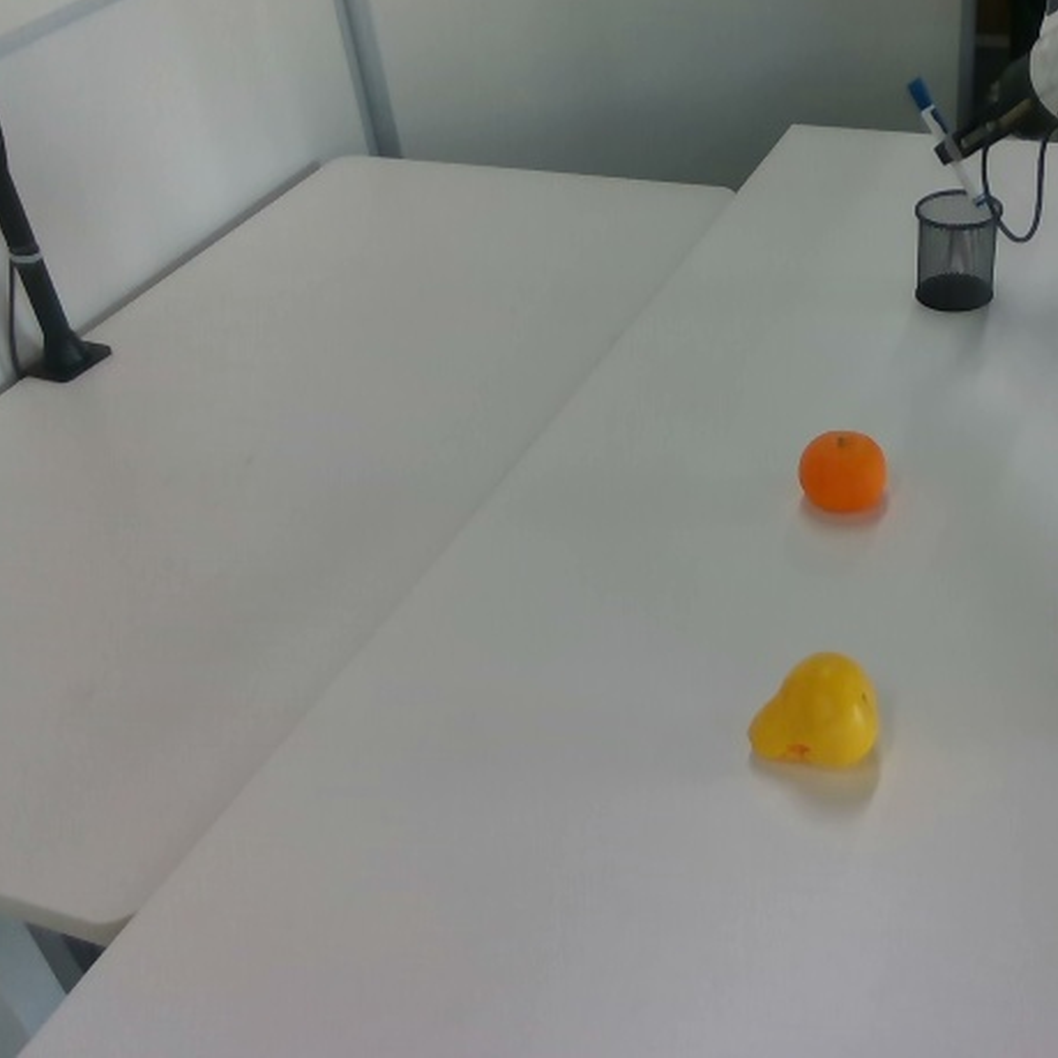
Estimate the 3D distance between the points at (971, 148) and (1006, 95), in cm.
5.9
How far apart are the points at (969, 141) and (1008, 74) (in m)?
0.070
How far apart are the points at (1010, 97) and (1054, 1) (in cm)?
9.0
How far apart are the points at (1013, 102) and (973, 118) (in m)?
0.074
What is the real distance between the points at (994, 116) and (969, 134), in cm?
2.9
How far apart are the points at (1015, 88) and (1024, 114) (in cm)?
2.4
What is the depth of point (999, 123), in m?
1.323
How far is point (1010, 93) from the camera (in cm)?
129.7
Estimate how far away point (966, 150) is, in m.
1.338
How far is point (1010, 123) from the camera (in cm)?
131.4
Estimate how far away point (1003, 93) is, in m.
1.305
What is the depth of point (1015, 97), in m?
1.293
